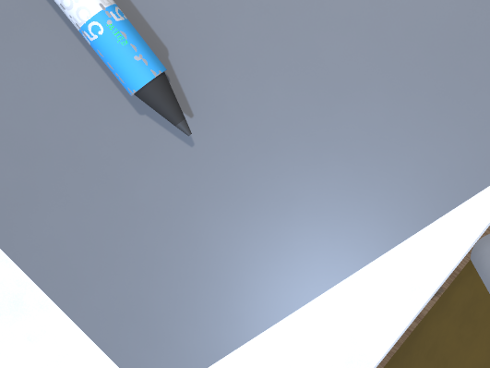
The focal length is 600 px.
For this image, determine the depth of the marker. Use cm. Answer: ~23.4 cm
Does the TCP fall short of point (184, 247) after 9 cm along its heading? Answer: yes
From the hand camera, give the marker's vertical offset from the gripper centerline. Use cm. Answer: up 5.1 cm
